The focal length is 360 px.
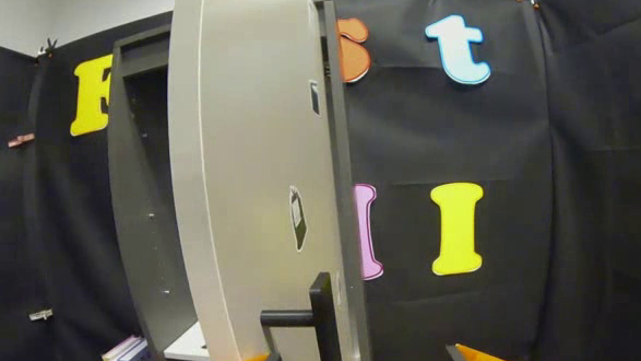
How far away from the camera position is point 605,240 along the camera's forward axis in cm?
69.9

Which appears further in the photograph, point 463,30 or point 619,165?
point 463,30

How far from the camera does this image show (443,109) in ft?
3.04

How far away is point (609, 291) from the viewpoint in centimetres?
66.3

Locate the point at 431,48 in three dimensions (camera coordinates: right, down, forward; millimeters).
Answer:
(306, -436, 923)

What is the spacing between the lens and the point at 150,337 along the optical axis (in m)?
0.49

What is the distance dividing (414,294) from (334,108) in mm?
729

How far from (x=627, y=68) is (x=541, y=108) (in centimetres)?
33.4

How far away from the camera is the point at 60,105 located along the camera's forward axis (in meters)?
0.92

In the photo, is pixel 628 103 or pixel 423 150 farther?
pixel 423 150

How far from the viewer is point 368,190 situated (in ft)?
3.11

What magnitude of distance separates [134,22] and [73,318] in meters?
1.08

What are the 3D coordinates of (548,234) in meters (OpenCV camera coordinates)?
(0.679, 0.178, 0.903)

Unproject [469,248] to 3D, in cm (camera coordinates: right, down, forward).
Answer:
(41.8, 21.9, 93.2)

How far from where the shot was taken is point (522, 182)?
0.91 meters

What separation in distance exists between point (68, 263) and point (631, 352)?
1617 millimetres

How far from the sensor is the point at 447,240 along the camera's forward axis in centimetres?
93.7

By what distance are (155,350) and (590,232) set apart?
3.475 ft

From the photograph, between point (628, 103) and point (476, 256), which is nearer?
point (628, 103)

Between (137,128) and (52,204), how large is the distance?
64.8 cm

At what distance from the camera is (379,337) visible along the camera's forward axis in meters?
0.96
